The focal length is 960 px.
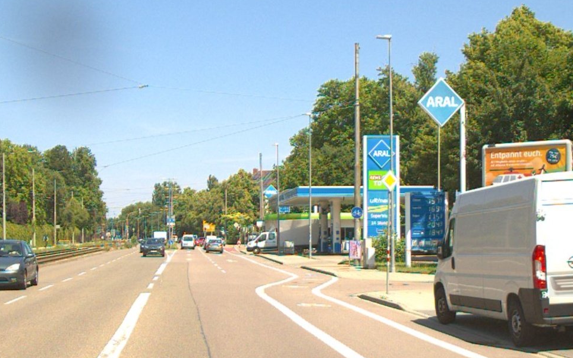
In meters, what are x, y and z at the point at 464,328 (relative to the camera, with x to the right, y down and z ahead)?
(3.14, 2.52, 17.06)

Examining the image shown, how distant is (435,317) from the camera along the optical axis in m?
19.3

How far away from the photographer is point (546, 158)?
41.4 m

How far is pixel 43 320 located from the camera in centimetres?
1747

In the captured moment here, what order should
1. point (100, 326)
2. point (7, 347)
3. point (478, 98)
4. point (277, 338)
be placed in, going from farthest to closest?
point (478, 98) → point (100, 326) → point (277, 338) → point (7, 347)

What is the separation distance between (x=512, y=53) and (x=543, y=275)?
30.7 m

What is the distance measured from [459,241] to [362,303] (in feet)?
17.7

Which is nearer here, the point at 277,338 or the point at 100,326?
the point at 277,338

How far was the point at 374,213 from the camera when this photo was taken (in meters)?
54.0

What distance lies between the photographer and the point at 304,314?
1901 centimetres

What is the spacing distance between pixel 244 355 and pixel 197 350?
0.88 m

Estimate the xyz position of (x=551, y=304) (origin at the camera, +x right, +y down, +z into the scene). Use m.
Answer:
(3.77, 1.71, 13.82)

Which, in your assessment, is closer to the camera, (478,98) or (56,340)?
(56,340)

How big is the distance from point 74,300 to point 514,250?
11.6m

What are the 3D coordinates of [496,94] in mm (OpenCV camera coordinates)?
(9420, -3613, 44133)

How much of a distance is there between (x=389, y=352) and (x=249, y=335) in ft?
8.91

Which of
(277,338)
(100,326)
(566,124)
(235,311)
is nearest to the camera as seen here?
(277,338)

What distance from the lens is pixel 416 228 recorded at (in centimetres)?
4517

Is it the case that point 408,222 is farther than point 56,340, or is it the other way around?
point 408,222

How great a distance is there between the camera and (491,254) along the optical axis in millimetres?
15944

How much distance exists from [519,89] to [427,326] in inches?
1064

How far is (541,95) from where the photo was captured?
42451 mm

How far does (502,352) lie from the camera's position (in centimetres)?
1331
